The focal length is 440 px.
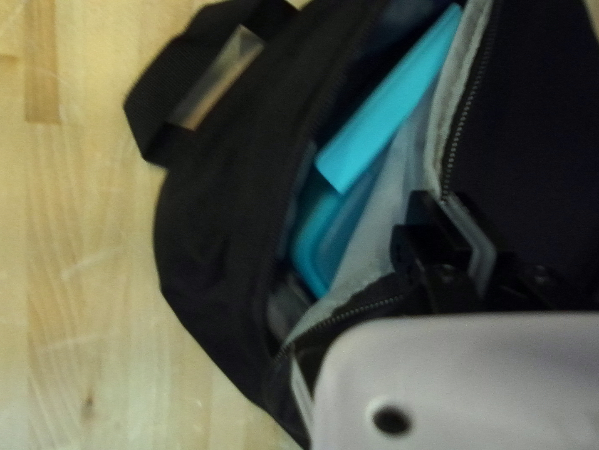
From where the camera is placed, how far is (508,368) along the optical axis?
7.4cm

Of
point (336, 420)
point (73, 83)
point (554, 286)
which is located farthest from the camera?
point (73, 83)

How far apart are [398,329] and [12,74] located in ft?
0.761

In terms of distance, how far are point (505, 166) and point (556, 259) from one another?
8.2 cm

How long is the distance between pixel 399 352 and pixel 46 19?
0.239 m

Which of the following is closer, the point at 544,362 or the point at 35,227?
the point at 544,362

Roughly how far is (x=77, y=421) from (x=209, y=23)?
253 millimetres

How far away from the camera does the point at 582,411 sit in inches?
2.68

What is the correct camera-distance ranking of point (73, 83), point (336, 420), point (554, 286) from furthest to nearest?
point (73, 83) → point (554, 286) → point (336, 420)

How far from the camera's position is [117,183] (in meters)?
0.250

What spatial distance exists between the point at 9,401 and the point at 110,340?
0.063 m

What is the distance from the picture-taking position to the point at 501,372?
0.073 metres

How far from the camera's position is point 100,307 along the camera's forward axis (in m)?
0.260

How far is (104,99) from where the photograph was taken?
0.237 m

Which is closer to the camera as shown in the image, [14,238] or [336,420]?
[336,420]

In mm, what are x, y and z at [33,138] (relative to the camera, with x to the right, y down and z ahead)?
(-142, -46, 224)

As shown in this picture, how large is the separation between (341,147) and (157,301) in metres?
0.164

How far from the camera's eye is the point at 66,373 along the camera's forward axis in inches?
10.17

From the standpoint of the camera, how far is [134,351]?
27.6 centimetres

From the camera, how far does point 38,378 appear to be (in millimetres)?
251

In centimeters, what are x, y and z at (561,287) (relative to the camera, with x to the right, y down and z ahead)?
(6.6, 1.6, 11.7)

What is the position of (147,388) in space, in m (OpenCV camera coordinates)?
(-0.101, 0.108, 0.286)
